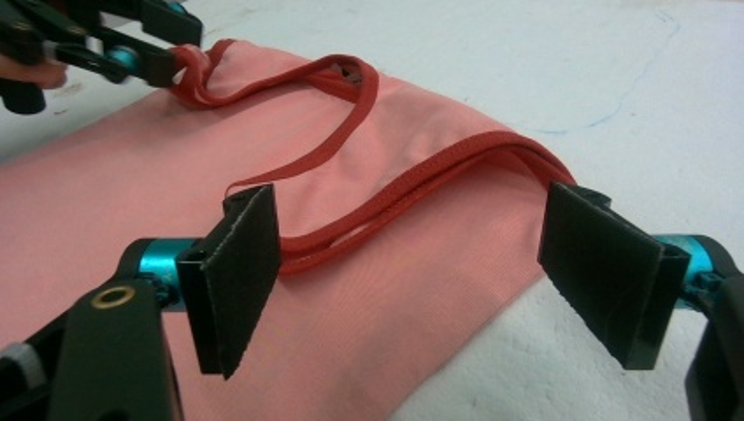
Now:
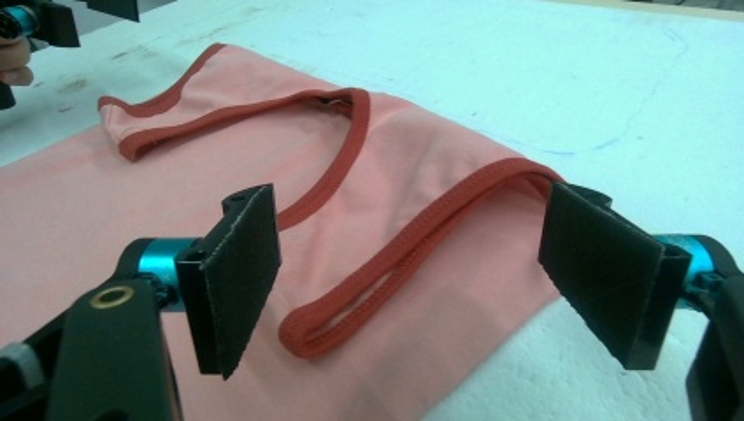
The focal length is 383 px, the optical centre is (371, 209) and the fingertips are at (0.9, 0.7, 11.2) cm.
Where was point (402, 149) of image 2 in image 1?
[402, 119]
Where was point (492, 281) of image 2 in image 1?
[482, 253]
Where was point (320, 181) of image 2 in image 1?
[323, 144]
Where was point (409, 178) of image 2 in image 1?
[404, 144]
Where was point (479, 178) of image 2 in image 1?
[465, 145]
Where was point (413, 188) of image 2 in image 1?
[403, 153]
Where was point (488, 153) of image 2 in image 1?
[478, 125]
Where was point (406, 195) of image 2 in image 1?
[396, 159]
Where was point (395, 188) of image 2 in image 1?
[389, 153]
